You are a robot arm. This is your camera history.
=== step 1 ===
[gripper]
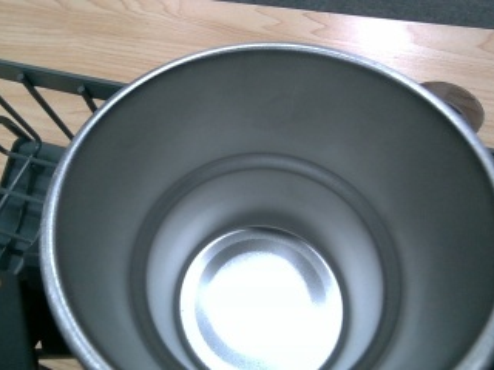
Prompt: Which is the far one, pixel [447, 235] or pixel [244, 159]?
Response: Pixel [244, 159].

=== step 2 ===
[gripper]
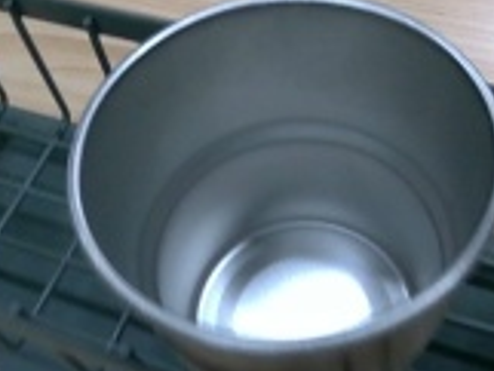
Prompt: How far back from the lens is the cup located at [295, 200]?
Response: 176 mm.

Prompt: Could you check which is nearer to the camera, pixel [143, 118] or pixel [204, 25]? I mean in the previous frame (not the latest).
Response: Pixel [143, 118].

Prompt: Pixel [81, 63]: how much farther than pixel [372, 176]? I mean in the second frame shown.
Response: 157 mm.

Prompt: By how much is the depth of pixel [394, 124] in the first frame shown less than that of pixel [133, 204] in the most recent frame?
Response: 77 mm.

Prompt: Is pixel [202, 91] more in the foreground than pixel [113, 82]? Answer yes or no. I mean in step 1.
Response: Yes.

